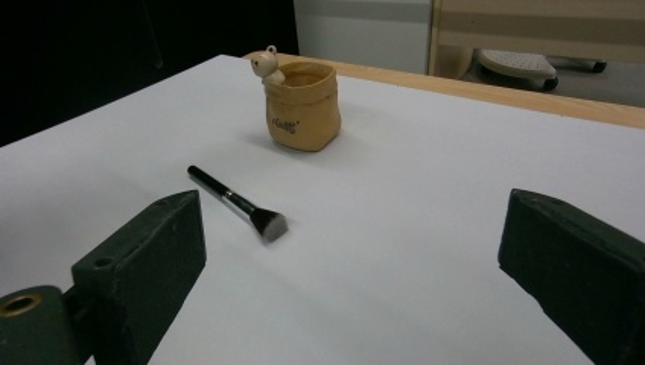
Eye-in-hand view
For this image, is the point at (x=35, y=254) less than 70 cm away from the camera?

Yes.

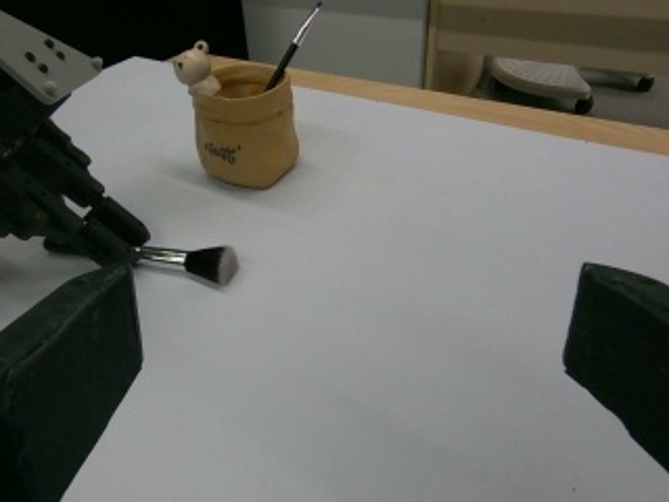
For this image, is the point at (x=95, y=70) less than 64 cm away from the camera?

Yes.

